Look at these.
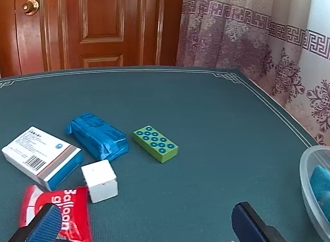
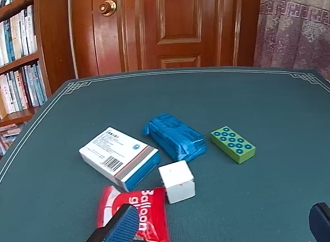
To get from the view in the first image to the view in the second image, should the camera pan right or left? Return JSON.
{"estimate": "left"}
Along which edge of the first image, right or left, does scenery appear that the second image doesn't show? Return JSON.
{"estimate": "right"}
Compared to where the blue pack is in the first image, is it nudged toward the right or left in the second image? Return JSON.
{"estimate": "right"}
